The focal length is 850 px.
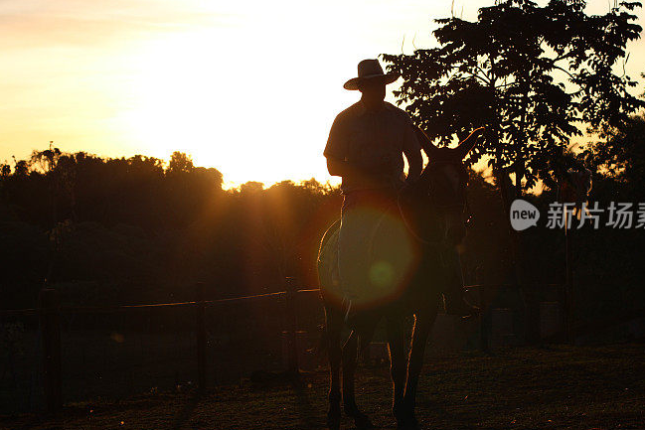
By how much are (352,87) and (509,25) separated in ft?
47.9

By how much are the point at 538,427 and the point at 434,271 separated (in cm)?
182

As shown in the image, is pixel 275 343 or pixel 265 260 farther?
pixel 265 260

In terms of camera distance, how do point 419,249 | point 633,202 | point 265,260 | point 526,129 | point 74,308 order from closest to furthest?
point 419,249, point 74,308, point 526,129, point 633,202, point 265,260

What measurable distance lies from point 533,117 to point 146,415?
13.5 m

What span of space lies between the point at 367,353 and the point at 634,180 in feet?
56.6

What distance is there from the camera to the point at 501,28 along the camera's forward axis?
20792mm

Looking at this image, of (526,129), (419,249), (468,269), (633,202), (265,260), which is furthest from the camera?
(265,260)

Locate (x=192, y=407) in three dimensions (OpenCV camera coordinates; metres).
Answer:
(-1.69, 2.50, 11.08)

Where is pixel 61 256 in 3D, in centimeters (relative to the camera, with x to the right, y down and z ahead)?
(-1940, 310, 6346)

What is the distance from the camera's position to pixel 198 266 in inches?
2443

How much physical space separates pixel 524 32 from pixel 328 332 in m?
14.8

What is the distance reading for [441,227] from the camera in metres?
6.59

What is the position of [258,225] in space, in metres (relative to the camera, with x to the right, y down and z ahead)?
(-4.98, 0.86, 66.75)

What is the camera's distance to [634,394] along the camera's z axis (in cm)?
1020

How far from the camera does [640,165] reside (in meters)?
27.2

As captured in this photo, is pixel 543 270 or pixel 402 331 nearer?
pixel 402 331

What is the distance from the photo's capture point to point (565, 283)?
2222 centimetres

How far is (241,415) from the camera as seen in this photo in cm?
959

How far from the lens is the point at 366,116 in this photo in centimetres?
732

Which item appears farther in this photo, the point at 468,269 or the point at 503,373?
the point at 468,269

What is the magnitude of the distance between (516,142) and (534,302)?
5.52m

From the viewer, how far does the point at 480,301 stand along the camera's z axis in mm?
18475
